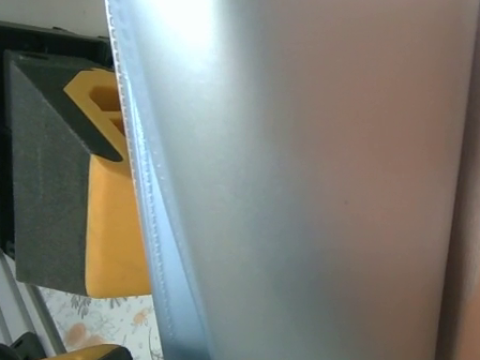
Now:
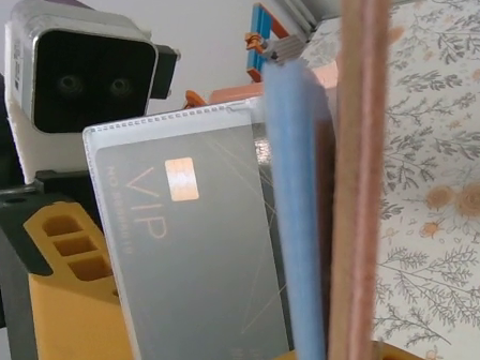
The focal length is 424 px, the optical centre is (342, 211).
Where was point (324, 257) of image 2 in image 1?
moved
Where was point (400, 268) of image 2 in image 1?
hidden
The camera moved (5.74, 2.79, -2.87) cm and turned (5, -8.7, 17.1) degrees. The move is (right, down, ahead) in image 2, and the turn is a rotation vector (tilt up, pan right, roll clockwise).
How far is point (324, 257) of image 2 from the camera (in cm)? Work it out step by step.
Same point in image 1: it moved, so can't triangulate
Estimated depth ≈ 5.2 cm
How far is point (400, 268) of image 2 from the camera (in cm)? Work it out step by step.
Same point in image 1: hidden, so can't triangulate
Estimated depth ≈ 43.2 cm
